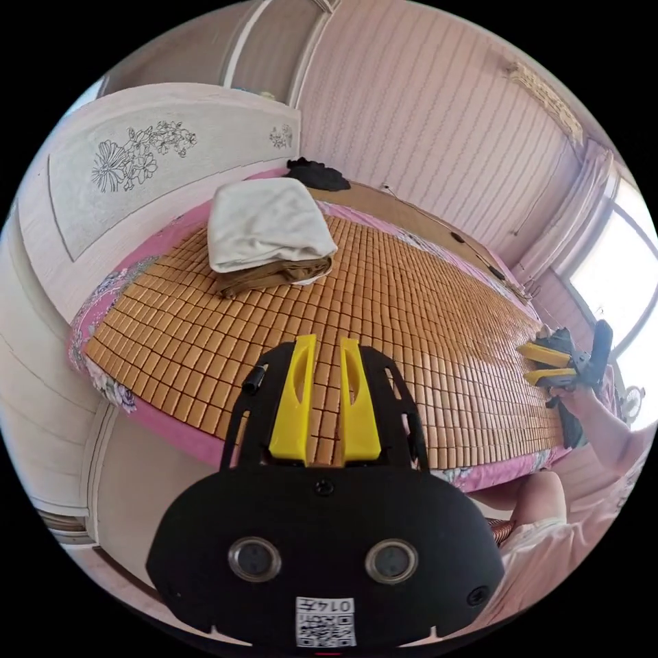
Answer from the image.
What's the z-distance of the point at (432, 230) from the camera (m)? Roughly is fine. Its depth is about 1.23 m.
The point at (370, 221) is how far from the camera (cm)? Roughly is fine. 93 cm from the camera.
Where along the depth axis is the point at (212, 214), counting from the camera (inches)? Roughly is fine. Estimated at 15 in.
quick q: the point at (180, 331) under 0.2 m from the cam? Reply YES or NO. NO
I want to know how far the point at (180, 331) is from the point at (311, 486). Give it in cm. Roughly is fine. I'd say 42 cm.
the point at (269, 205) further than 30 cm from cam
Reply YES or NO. YES
